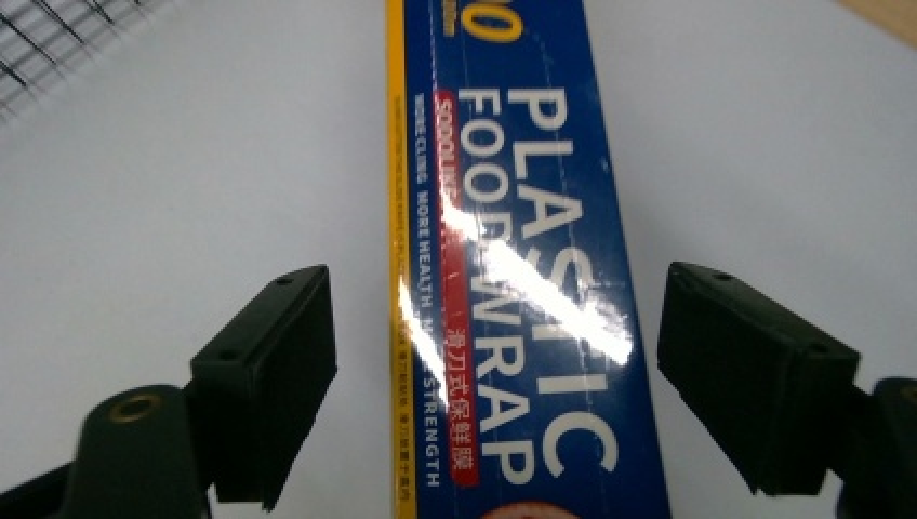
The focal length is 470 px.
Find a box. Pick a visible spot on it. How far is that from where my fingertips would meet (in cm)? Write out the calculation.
Where the fingertips would meet: pixel (494, 286), depth: about 11.2 cm
Box: pixel (526, 442), depth: about 8.9 cm
Ahead = object depth - fingertip depth = 8.9 - 11.2 = -2.3 cm
Right of the fingertips: about 0.4 cm
Down from the fingertips: about 2.8 cm
Total distance = sqrt(ahead^2 + right^2 + down^2) = sqrt((-2.3)^2 + 0.4^2 + 2.8^2) = 3.6 cm
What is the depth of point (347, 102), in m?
0.179
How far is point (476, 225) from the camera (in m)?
0.102
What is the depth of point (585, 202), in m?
0.104
